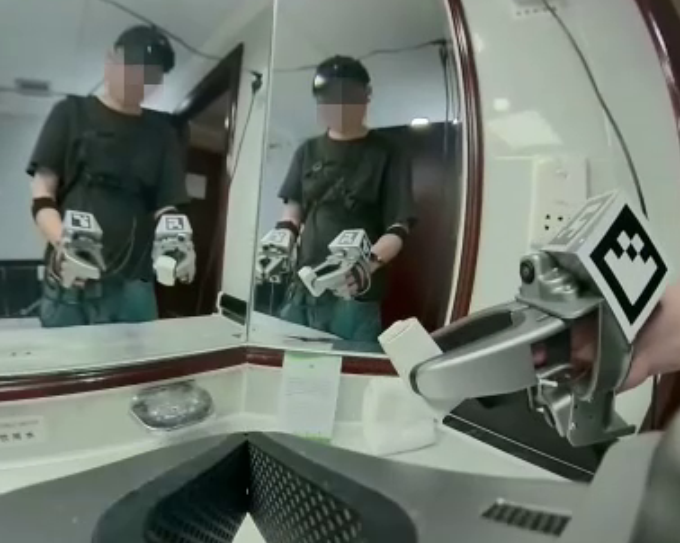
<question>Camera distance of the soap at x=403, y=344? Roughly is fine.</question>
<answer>Roughly 19 cm.</answer>
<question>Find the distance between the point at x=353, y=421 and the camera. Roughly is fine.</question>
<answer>Roughly 46 cm.</answer>
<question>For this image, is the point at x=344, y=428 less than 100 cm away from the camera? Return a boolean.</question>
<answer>True</answer>
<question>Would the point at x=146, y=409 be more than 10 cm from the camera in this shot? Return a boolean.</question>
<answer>True</answer>
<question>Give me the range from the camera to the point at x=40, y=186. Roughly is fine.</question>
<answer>Roughly 44 cm.</answer>
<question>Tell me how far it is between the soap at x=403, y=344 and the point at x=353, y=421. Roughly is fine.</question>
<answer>Roughly 35 cm.</answer>
